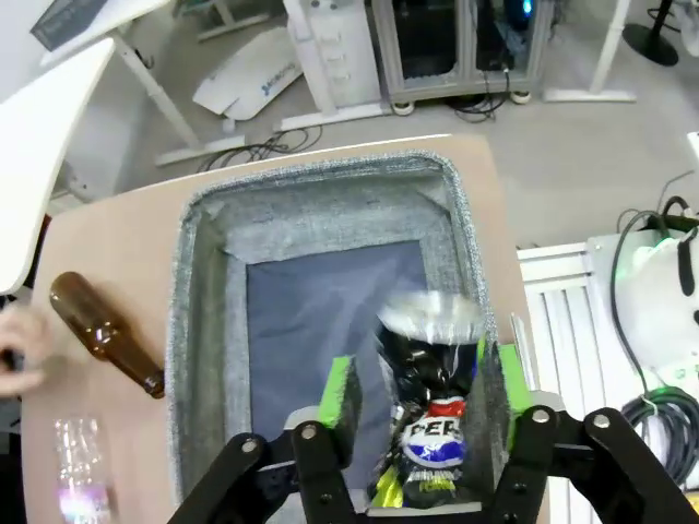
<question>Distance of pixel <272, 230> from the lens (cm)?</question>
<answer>around 35.4 centimetres</answer>
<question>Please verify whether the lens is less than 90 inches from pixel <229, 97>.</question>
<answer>yes</answer>
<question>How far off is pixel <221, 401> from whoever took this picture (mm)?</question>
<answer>around 316 millimetres</answer>
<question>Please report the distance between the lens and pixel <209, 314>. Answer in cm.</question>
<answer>around 31.9 centimetres</answer>
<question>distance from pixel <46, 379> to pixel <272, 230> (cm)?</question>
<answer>around 34.7 centimetres</answer>
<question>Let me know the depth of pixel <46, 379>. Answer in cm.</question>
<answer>around 37.1 centimetres</answer>
